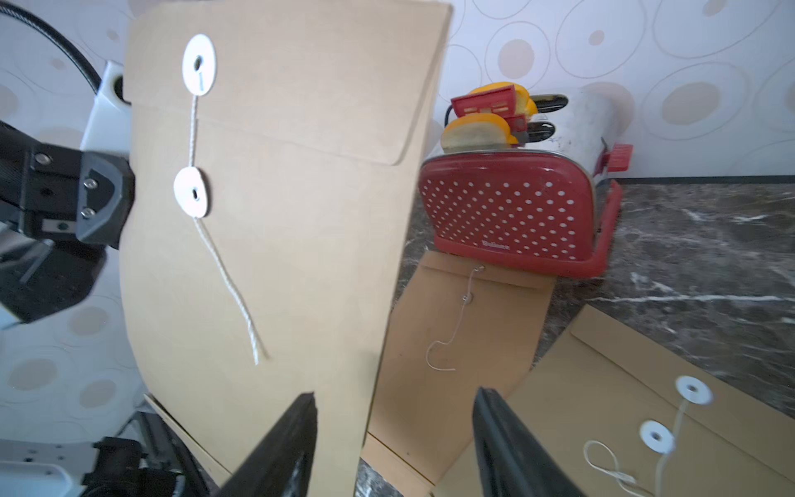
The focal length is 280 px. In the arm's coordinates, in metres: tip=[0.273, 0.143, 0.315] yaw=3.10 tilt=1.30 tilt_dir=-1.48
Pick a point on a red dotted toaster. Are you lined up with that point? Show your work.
Red dotted toaster: pixel (507, 210)
Where the gripper would land if lowered vertically: below the image
Error right in the image ≈ 0.084 m
Error up in the image ≈ 0.270 m
Image right, in the arm's axes = (cos(yaw), sin(yaw)) = (cos(3.10), sin(3.10)) = (-0.999, 0.042)
Image up, in the arm's axes = (-sin(yaw), cos(yaw)) = (-0.042, -0.999)
Move = error right * image right + error up * image up = 0.084 * (-0.999, 0.042) + 0.270 * (-0.042, -0.999) = (-0.095, -0.266) m
Goal = tip + move = (0.273, 0.143) + (-0.095, -0.266) = (0.178, -0.123) m
Length of the move = sqrt((-0.095)^2 + (-0.266)^2) = 0.282 m
Lined up (within 0.02 m)? 0.282 >= 0.02, so no
